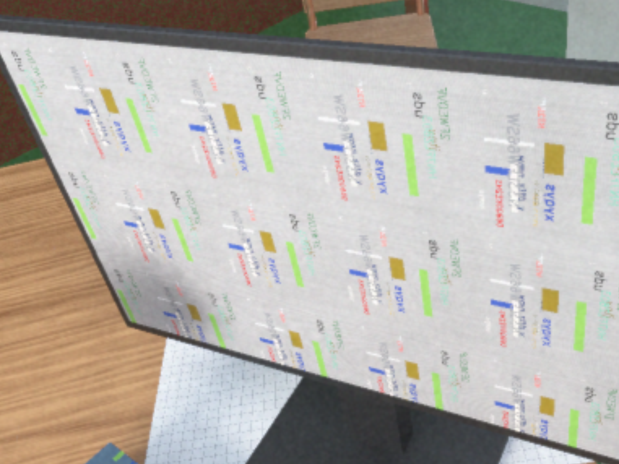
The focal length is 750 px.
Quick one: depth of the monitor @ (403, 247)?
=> 490 mm.
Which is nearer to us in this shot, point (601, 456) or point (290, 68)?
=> Point (290, 68).
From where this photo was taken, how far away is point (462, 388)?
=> 553 mm.
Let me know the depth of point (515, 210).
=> 425 mm.
